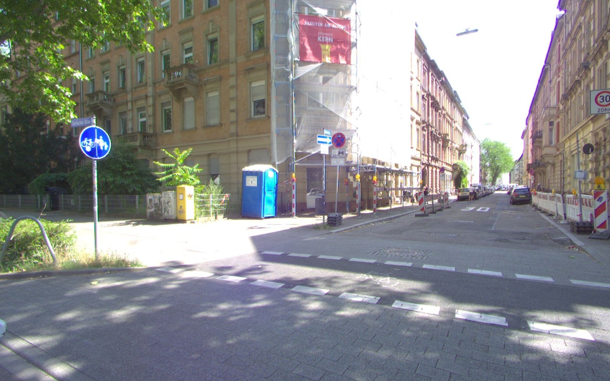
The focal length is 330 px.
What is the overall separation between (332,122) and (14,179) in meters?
22.0

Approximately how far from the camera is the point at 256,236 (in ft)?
32.4

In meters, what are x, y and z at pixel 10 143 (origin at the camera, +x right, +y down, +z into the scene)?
(-20.05, -3.08, 22.34)

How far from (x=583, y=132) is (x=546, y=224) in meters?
12.3

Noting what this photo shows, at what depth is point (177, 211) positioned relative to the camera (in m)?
12.4

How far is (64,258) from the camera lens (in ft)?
20.5

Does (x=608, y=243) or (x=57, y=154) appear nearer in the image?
(x=608, y=243)

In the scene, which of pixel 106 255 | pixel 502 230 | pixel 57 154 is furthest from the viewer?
pixel 57 154

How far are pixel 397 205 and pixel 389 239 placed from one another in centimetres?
1675

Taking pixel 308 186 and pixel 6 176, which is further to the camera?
pixel 6 176

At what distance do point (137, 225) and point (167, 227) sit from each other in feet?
5.16

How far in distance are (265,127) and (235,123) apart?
2.17 m

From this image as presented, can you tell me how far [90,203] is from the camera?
18190 mm

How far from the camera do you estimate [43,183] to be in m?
20.6

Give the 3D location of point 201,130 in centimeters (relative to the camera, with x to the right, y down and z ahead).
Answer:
(-660, -370, 2110)

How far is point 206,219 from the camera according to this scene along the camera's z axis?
1295cm

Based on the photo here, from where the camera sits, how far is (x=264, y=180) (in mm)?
14107

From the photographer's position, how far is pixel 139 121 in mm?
24406

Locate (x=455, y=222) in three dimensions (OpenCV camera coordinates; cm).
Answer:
(659, 135, 1463)

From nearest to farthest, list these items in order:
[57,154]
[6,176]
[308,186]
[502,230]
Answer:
[502,230] < [308,186] < [6,176] < [57,154]

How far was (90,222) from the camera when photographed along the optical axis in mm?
13227

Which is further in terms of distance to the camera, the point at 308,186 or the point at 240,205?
the point at 308,186

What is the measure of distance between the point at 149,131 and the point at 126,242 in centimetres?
1684
